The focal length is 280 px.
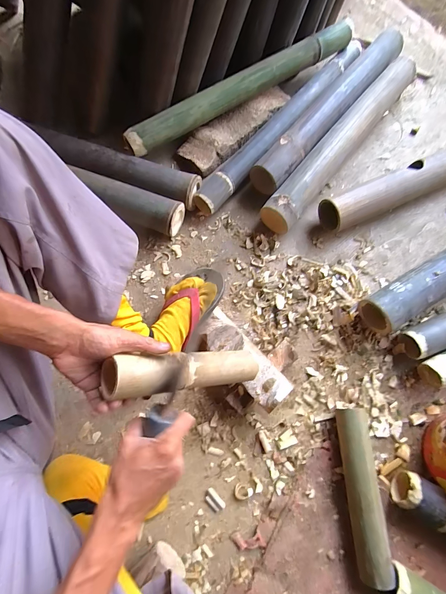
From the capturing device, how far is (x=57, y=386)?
570mm

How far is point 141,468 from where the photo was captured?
31.0 cm

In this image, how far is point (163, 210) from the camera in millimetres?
601

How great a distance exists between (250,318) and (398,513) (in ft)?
1.402

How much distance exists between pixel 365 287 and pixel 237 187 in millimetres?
368

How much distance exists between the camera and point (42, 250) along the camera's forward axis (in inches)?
13.01

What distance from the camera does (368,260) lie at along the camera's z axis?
63.8 cm

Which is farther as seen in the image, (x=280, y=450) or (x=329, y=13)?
(x=329, y=13)

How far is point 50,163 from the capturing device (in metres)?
0.322

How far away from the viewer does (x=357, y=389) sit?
1.833 feet

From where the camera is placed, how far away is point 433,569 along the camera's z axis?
47.2cm

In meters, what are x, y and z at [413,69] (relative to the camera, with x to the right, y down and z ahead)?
(0.455, -0.543, 0.678)

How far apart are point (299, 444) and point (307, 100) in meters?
0.763

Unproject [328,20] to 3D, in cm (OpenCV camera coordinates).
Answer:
(25.0, -65.7, 67.5)

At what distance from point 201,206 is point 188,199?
53mm

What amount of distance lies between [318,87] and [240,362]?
691 millimetres

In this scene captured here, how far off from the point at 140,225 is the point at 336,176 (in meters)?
0.485

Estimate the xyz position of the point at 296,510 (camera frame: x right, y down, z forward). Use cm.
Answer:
(12.9, 37.3, 49.6)

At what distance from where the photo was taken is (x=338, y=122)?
649 millimetres

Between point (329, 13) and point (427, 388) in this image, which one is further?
point (329, 13)

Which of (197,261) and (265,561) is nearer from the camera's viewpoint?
(265,561)
